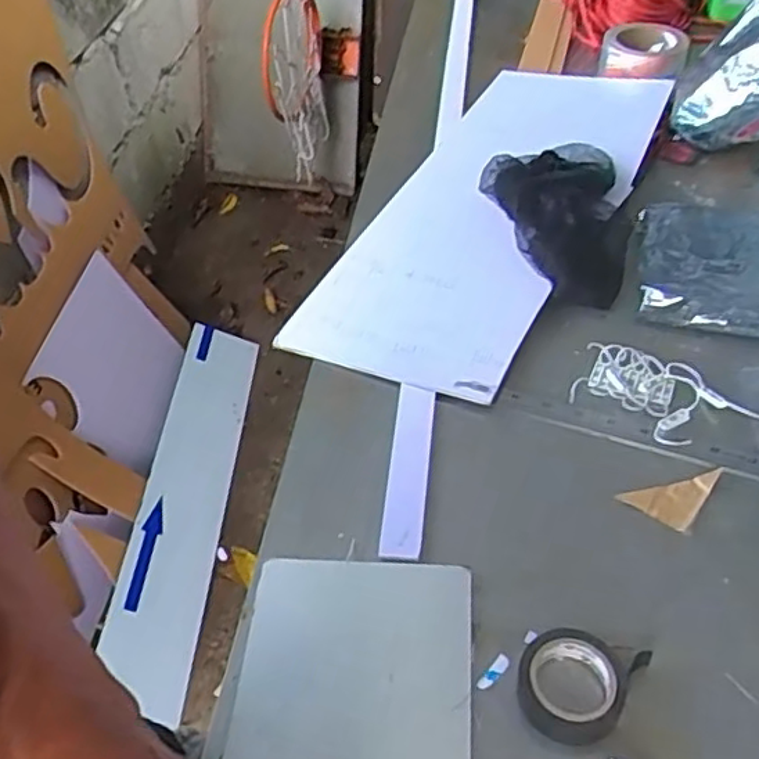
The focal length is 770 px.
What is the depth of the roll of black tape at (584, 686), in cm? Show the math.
Edge pixels: (517, 671), (625, 703)
True span: about 6.5 cm
Span in the image = sqrt((625 - 517)^2 + (703 - 671)^2) = 113 px
Distance from the camera = focal length * true span / span in the image = 770 * 6.5 / 113 = 44.3 cm
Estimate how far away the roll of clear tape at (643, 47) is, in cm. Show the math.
Edge pixels: (600, 49), (688, 52)
True span: about 11.2 cm
Span in the image = sqrt((688 - 600)^2 + (52 - 49)^2) = 88 px
Distance from the camera = focal length * true span / span in the image = 770 * 11.2 / 88 = 98.0 cm
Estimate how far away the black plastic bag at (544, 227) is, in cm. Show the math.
Edge pixels: (572, 144), (572, 305)
True span: about 15.5 cm
Span in the image = 305 - 144 = 161 px
Distance from the camera = focal length * true span / span in the image = 770 * 15.5 / 161 = 74.1 cm
